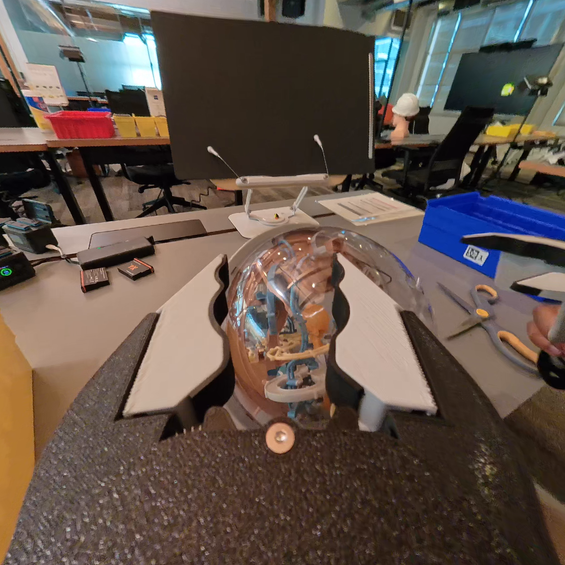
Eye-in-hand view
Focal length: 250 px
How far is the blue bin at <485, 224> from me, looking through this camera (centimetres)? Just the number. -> 48.9
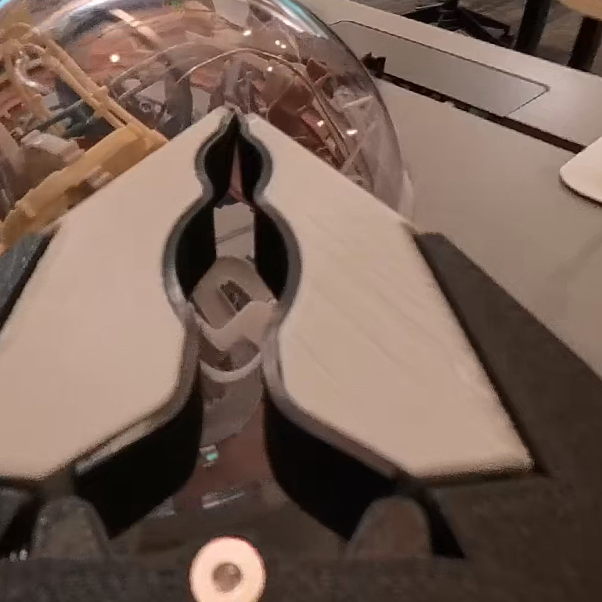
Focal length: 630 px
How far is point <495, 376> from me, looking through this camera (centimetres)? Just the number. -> 8.0
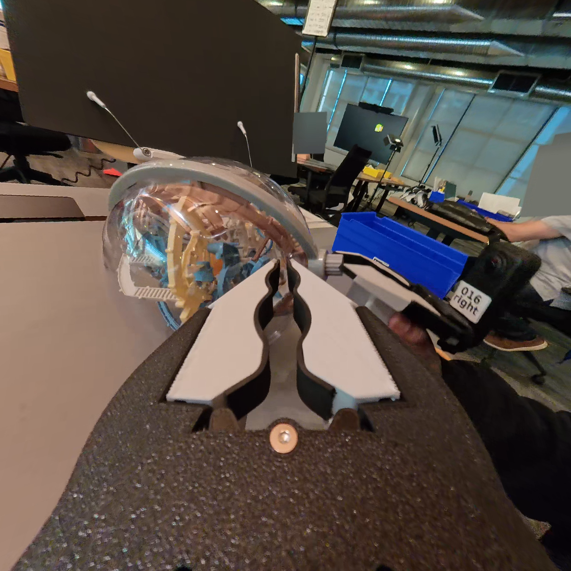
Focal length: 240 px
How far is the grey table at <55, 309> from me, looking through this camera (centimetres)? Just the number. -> 26.7
